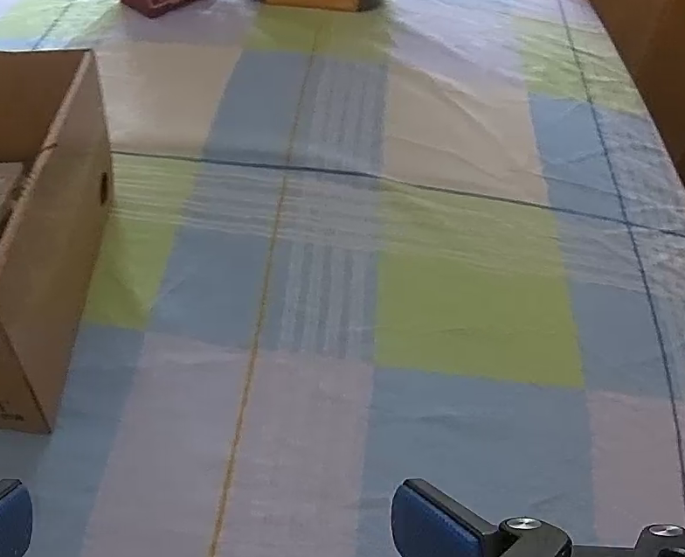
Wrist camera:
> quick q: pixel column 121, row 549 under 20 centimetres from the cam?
no
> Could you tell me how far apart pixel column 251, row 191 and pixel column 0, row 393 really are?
It comes to 24.8 centimetres.
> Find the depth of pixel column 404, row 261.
Roughly 46.1 centimetres from the viewpoint.
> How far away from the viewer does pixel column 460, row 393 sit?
Somewhere near 39.6 centimetres.
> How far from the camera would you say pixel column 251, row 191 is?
Depth: 48.6 centimetres.
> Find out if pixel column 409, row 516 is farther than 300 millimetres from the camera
no
